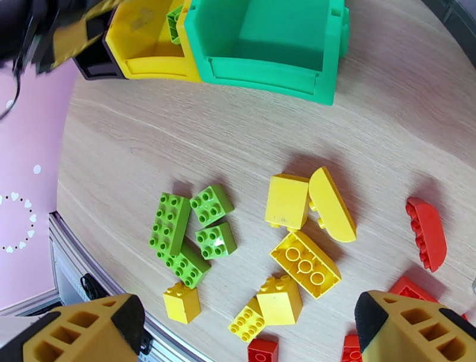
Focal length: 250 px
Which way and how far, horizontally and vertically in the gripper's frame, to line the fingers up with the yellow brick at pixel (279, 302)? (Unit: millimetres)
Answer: The gripper should go 29 millimetres right and 106 millimetres down.
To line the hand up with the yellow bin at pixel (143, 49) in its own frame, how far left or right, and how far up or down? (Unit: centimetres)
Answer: To center the yellow bin at pixel (143, 49) on the tool axis, the gripper moves 13.0 centimetres left and 12.1 centimetres up.
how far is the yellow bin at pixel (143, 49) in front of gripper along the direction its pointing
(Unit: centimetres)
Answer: 24.6 centimetres more.
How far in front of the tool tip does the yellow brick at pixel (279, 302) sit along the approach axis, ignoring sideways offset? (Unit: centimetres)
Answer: 8.3 centimetres in the pointing direction.
